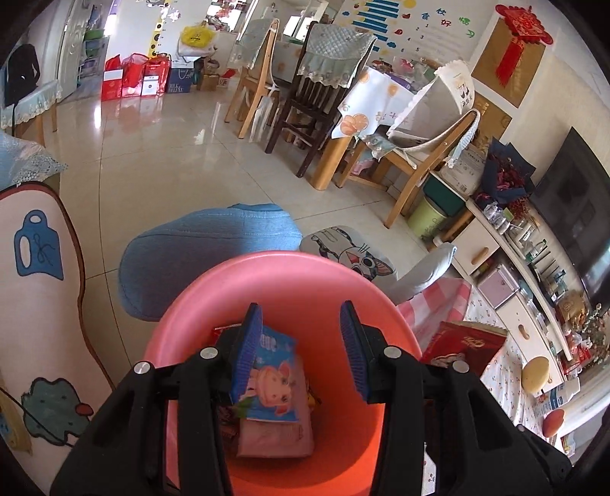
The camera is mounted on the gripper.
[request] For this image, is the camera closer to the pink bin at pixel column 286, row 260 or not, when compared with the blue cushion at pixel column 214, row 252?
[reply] Yes
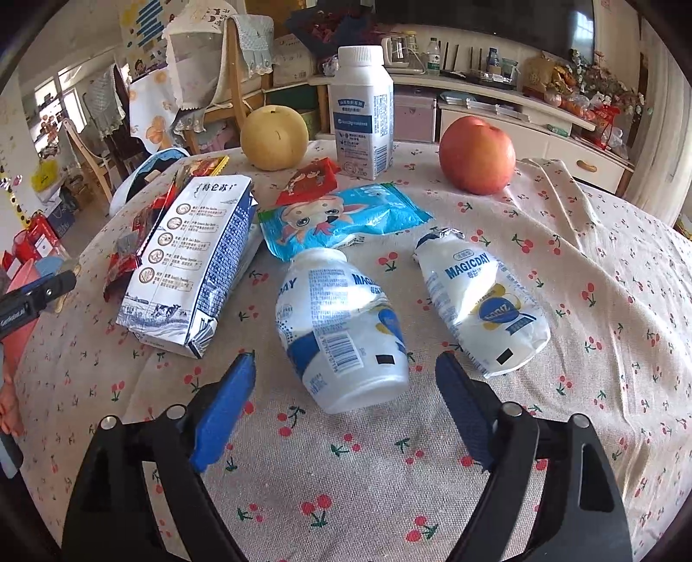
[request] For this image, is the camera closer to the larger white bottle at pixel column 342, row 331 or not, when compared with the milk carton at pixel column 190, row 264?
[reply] Yes
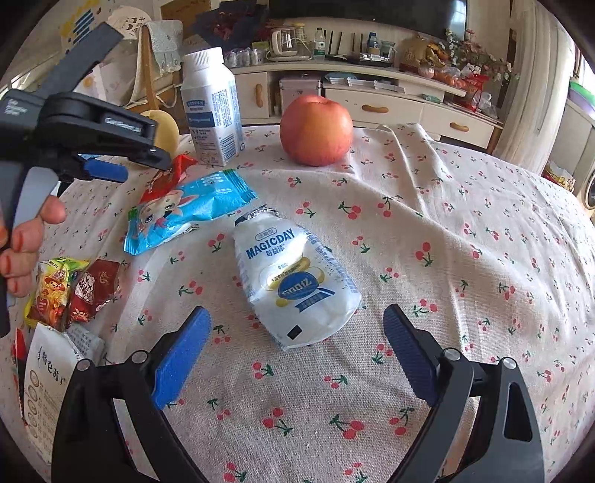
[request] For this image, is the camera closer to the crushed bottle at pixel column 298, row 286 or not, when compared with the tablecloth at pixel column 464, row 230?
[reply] Yes
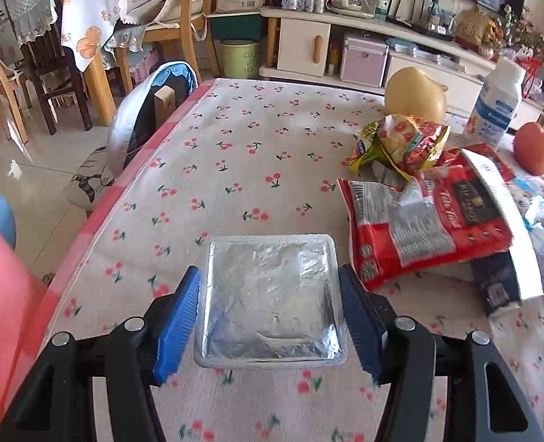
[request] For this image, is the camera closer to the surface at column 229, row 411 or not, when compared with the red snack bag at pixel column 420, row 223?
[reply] Yes
